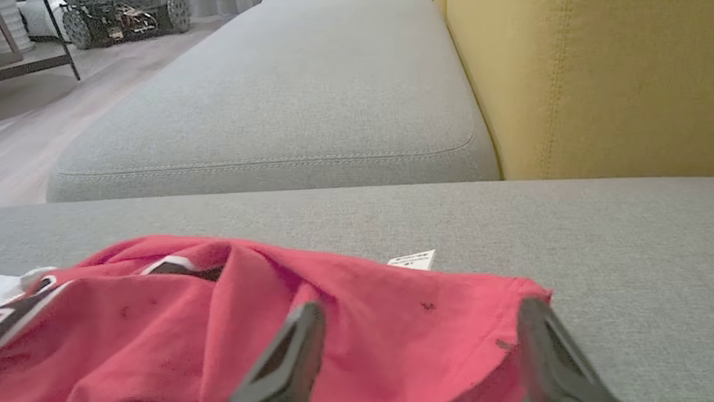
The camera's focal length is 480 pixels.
**how far past pixel (502, 290) is pixel (150, 107), depth-wise
Give it in centimetres. Just the number.**
48.2

**Distance between the yellow backrest at (665, 25) and pixel (673, 27) please
Give it in centimetres. Just the number.**
0.8

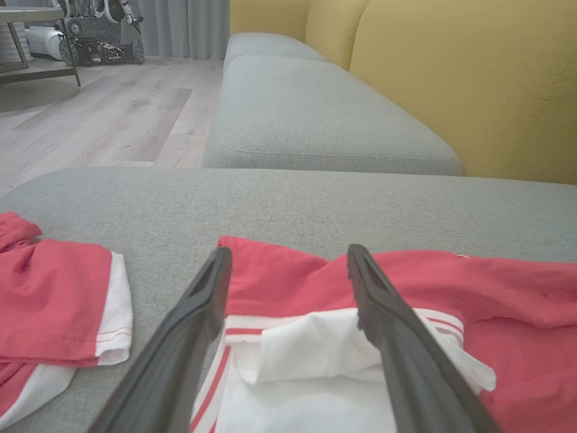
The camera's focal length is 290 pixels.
**Distance between pixel (517, 46) and pixel (467, 270) please
Give it in centimetres. Just the number.**
60.6

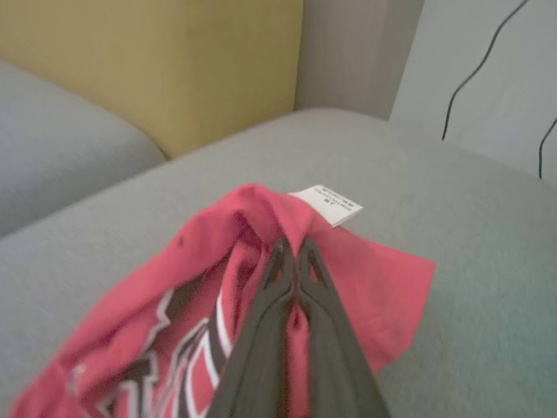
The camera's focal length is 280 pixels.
**Distance between pixel (268, 159) and pixel (485, 313) please
Give it in centimetres. Just the number.**
30.6

